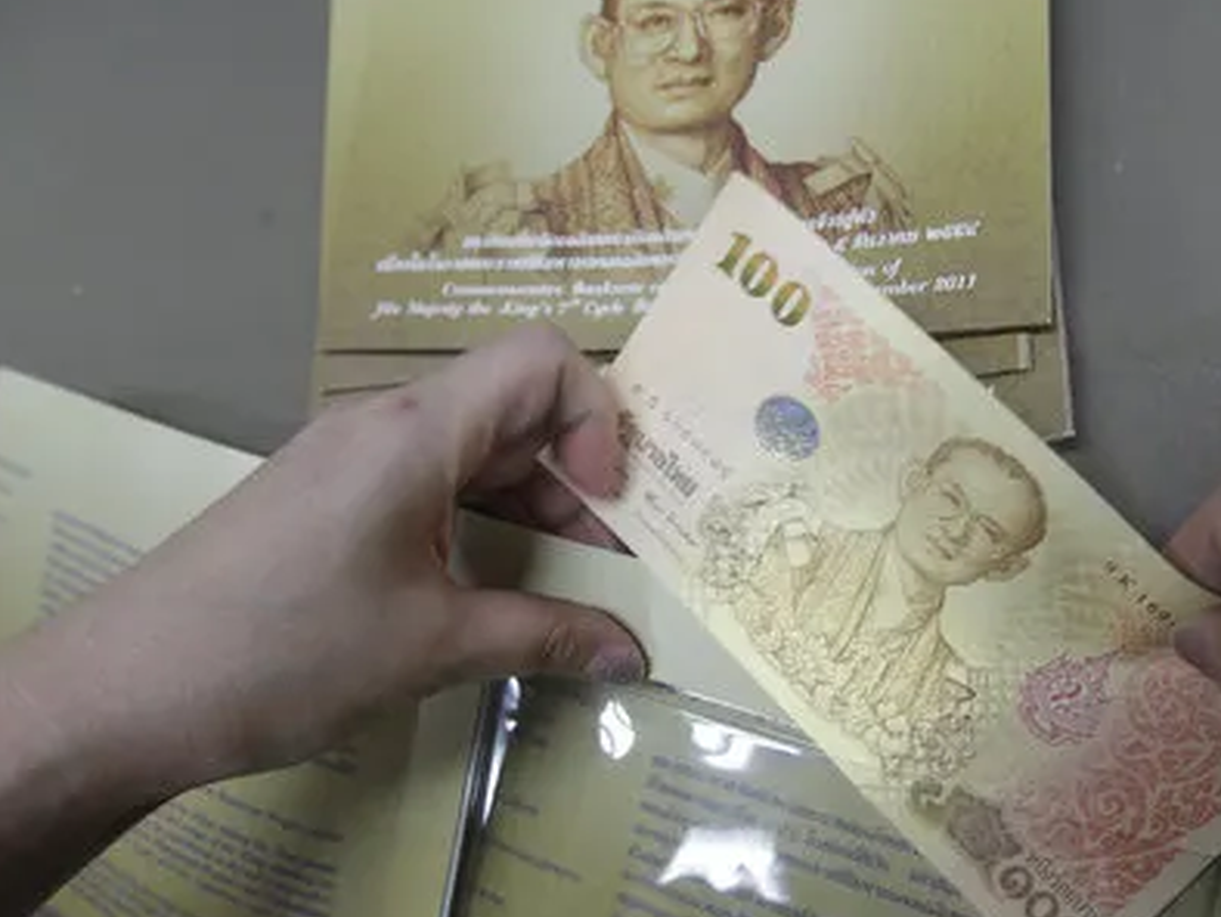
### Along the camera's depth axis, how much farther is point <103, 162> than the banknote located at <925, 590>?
approx. 99 millimetres

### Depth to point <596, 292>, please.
approx. 305 millimetres

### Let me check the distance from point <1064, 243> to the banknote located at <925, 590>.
approx. 73 millimetres

